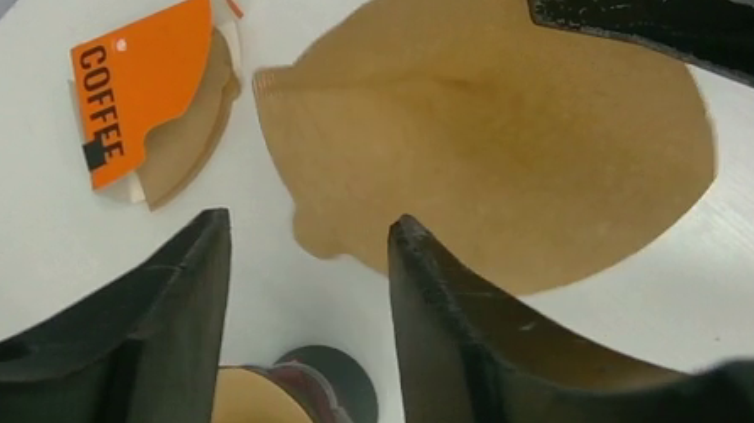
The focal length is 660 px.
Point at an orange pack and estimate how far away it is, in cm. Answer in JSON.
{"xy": [169, 61], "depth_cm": 51.3}
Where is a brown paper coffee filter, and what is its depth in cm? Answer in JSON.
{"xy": [546, 149], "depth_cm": 17.9}
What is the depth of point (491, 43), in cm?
17.2
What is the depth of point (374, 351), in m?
0.491
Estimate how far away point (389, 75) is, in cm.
17.5
